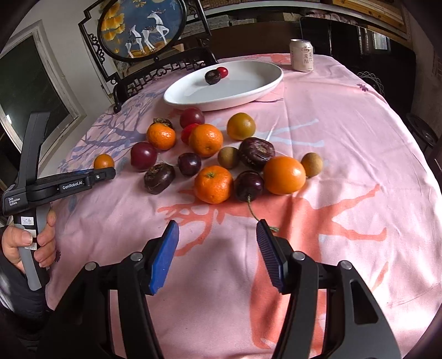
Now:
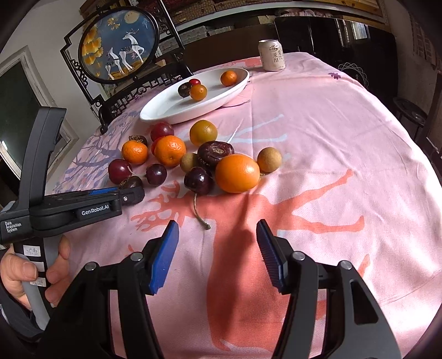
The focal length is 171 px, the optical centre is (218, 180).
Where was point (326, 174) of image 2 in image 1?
[359, 185]
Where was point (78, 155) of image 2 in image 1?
[88, 133]
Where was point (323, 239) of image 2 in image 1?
[355, 245]
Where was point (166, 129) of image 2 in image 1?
[198, 116]
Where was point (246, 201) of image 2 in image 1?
[290, 204]
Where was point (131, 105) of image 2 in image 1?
[148, 86]
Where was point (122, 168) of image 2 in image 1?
[147, 152]
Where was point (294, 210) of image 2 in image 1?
[333, 216]
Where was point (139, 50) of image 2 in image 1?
[164, 31]
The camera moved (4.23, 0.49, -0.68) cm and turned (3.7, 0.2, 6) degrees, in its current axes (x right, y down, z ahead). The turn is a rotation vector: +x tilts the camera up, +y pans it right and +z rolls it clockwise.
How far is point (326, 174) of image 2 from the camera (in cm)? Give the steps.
In image 1: (359, 185)
Lens distortion: too large to triangulate
Estimated depth ≈ 13.9 cm
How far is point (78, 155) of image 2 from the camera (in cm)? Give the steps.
In image 1: (88, 133)
Lens distortion: too large to triangulate
Estimated depth ≈ 45.6 cm
